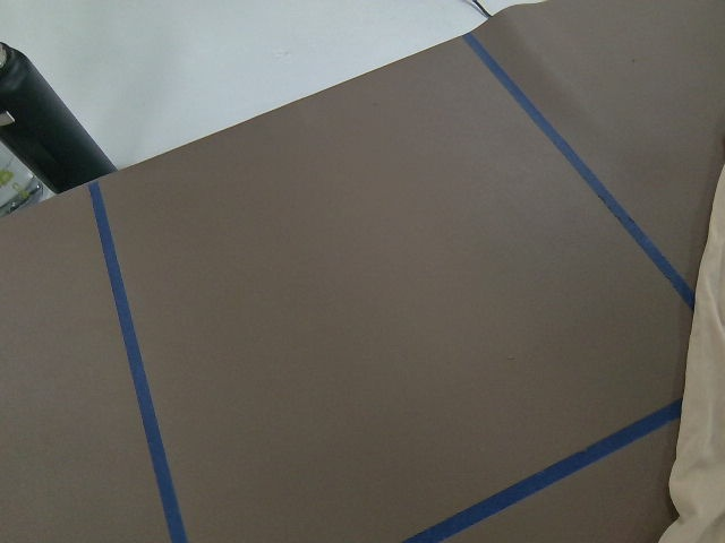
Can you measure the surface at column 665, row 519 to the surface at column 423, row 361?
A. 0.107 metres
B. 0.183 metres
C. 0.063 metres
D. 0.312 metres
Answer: B
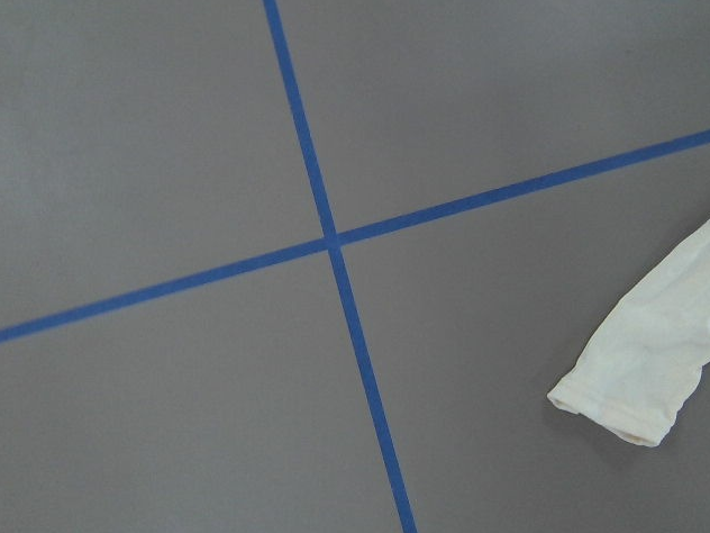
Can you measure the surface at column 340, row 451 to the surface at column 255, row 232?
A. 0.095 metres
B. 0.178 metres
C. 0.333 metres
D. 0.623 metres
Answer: B
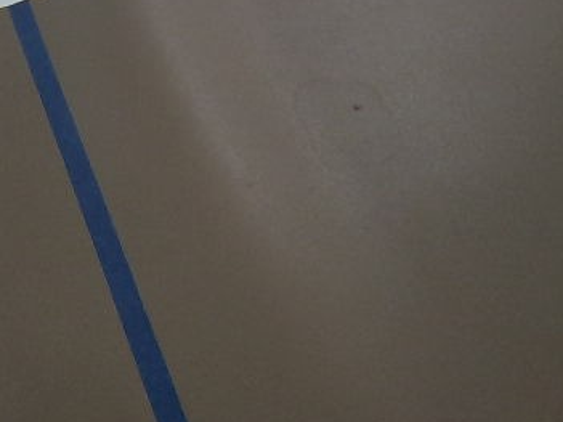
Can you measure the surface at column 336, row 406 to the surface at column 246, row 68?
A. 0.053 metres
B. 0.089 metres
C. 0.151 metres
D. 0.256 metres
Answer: C
